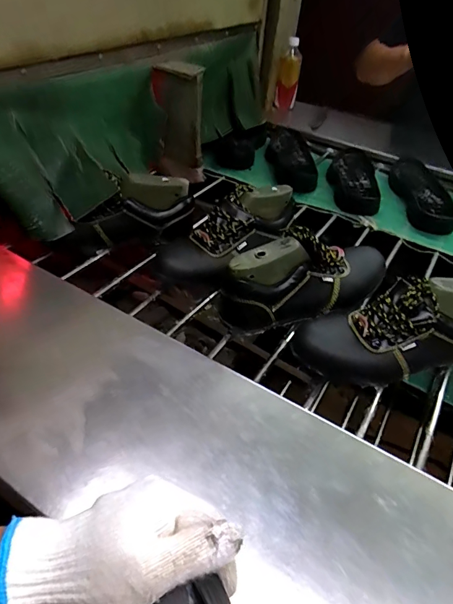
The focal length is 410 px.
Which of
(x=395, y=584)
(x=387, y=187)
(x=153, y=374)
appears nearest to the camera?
(x=395, y=584)

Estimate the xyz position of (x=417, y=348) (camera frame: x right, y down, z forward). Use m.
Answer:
(0.242, 0.059, 0.515)

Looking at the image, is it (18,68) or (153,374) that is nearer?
(153,374)

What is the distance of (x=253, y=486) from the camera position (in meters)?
0.39

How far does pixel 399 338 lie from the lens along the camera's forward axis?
0.51m

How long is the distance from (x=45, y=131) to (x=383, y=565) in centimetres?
72.8

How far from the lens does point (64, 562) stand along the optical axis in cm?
24.7

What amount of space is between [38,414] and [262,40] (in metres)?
1.09

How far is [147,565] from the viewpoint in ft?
0.78

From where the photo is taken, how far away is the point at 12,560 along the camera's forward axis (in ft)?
0.81

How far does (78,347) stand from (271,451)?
0.26 meters

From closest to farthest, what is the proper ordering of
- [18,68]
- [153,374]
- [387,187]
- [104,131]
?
1. [153,374]
2. [18,68]
3. [104,131]
4. [387,187]

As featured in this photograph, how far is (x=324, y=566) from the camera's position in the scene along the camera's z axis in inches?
13.69

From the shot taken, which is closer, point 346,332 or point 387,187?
point 346,332

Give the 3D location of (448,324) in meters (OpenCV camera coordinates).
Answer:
(0.281, 0.029, 0.514)

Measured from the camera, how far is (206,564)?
25.1cm

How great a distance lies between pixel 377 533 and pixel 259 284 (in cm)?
30.3

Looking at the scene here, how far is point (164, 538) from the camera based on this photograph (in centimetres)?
25.5

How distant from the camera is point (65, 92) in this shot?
63.9 centimetres

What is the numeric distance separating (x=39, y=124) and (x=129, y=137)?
172 millimetres

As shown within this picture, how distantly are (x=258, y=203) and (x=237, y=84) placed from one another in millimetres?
605

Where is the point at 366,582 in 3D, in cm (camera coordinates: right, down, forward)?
(11.7, 23.6, 34.2)

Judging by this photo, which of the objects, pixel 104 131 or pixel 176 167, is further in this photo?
pixel 176 167
